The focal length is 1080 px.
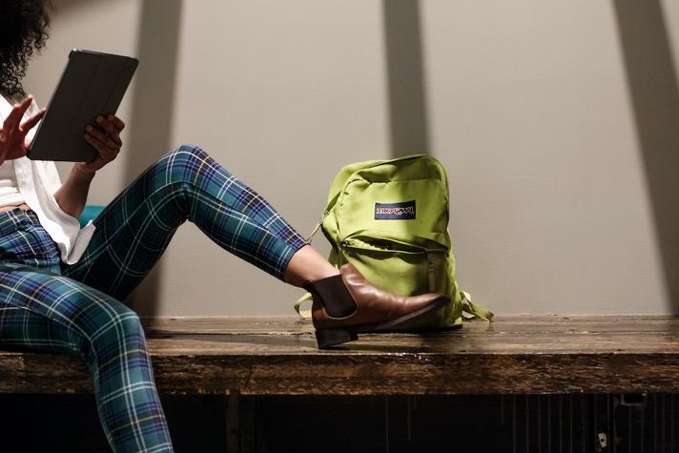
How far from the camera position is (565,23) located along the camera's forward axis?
3123 mm

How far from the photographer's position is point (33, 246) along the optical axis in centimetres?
270

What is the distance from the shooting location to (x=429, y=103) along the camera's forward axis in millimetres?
3136

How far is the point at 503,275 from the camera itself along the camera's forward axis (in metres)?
3.14

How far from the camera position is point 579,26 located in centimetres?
312

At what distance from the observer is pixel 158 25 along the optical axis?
10.3 feet

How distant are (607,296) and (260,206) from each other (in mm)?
1134

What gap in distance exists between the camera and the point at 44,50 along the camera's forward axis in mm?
3159

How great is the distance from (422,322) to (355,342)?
0.20 metres

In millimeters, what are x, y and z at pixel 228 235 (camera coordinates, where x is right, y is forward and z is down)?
(-267, 2605, 20)

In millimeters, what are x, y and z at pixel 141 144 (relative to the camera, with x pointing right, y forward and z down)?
(-578, 3164, -240)

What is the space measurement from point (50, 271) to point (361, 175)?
0.87 metres

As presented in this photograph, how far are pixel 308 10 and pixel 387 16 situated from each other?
231 millimetres

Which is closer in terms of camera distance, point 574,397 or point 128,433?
point 128,433

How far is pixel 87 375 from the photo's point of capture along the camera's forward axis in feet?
8.20

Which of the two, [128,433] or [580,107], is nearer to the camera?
[128,433]

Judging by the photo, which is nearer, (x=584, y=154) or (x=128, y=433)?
(x=128, y=433)

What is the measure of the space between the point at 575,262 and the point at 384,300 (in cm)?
80

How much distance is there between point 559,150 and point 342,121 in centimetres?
64

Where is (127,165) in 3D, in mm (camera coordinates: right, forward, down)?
(-620, 3167, -179)

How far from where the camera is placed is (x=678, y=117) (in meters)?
3.13
